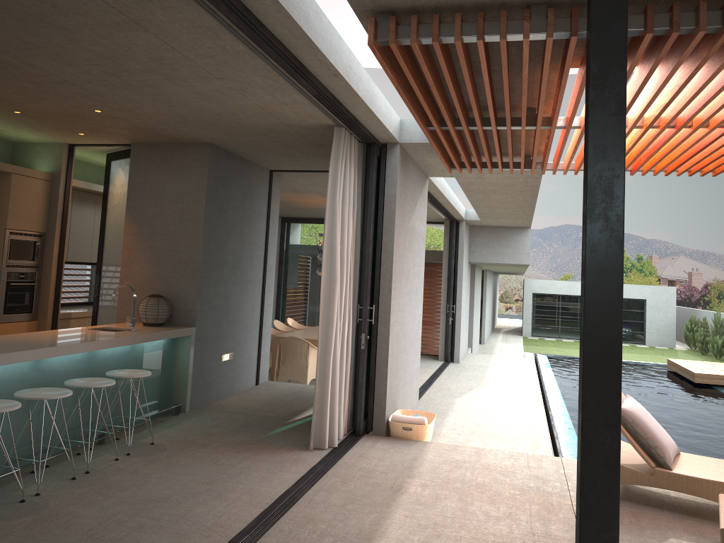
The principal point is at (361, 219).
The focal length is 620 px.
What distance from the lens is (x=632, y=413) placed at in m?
4.83

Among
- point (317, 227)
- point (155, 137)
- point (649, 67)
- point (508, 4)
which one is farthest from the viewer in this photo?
point (317, 227)

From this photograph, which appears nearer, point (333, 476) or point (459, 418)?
point (333, 476)

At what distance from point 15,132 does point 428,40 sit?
5.69m

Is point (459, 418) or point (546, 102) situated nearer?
point (546, 102)

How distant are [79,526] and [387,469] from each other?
239 centimetres

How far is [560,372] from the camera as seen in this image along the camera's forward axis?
44.9 ft

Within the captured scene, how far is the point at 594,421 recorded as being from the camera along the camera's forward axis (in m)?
2.07

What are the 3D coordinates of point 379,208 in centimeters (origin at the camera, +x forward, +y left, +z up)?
(647, -18, 10)

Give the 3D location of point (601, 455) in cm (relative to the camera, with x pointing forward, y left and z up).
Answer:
(205, -79, -78)

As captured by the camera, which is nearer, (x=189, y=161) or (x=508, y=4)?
(x=508, y=4)

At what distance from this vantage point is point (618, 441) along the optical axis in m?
2.05

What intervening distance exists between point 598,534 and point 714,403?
34.5 feet

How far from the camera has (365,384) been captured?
6.22 meters

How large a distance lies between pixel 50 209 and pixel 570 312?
26813mm

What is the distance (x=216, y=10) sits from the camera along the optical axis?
338 centimetres

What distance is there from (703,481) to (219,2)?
176 inches

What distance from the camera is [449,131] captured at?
5.88 m

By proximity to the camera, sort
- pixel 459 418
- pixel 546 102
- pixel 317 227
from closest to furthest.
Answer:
pixel 546 102, pixel 459 418, pixel 317 227

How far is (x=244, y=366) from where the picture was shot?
8.09 meters

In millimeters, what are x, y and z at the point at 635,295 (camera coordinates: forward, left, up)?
(29251, -12793, -3564)

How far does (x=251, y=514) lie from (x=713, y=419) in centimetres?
817

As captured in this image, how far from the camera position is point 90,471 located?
4656 mm
